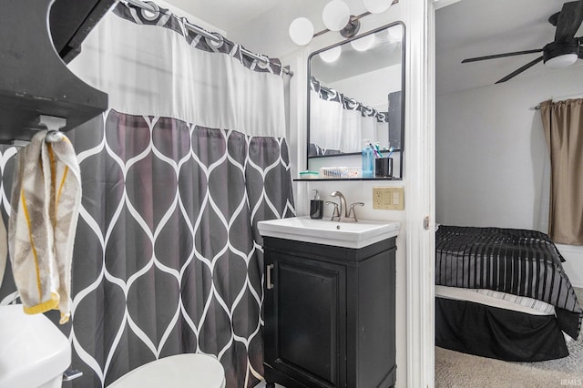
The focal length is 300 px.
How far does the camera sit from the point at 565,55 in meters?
2.43

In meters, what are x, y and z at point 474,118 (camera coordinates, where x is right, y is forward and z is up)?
(2.57, 4.18, 1.06)

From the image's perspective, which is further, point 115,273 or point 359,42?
point 359,42

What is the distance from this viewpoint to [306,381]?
1417mm

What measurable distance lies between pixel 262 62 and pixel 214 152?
0.67m

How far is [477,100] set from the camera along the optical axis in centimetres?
414

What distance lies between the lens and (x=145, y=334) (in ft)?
4.14

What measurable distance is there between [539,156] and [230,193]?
4.04 meters

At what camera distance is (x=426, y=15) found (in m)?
1.51

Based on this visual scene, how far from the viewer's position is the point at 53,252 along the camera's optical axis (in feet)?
1.43

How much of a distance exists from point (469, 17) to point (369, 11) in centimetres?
139

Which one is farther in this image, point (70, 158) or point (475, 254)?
point (475, 254)

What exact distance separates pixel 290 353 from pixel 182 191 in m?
0.96

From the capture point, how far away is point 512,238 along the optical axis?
274 centimetres

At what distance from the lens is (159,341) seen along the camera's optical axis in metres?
1.32

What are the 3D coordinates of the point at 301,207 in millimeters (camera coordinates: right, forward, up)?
(64, 1990, -88)

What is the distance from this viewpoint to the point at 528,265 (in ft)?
6.58

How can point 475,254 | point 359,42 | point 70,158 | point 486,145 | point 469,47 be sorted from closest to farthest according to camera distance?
point 70,158, point 359,42, point 475,254, point 469,47, point 486,145

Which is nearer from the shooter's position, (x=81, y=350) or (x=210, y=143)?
(x=81, y=350)

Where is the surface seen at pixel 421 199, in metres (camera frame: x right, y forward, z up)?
(0.66, 1.50, -0.03)

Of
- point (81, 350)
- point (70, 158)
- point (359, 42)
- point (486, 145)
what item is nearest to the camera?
point (70, 158)

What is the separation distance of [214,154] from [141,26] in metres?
0.64

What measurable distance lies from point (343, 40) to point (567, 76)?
135 inches
